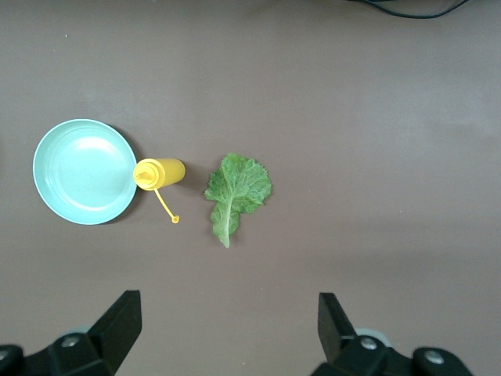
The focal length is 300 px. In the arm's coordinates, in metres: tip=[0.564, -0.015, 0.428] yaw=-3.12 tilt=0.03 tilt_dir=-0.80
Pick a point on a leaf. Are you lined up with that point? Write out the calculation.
Leaf: at (239, 184)
Where the gripper would land: (249, 200)
Offset right in the picture ≈ -0.019 m
Offset up in the picture ≈ 0.030 m
Picture right, in the arm's axes = (cos(yaw), sin(yaw)) = (cos(-3.12), sin(-3.12)) = (-1.000, -0.022)
Picture up, in the arm's axes = (-sin(yaw), cos(yaw)) = (0.022, -1.000)
Move = offset right · picture right + offset up · picture up = -0.019 · (-1.000, -0.022) + 0.030 · (0.022, -1.000) = (0.020, -0.030) m
New position = tip + move = (0.564, -0.015) + (0.020, -0.030) = (0.584, -0.045) m
Length of the move = √(0.020² + (-0.030)²) = 0.036 m
Lined up (within 0.02 m)? 0.036 ≥ 0.02, so no
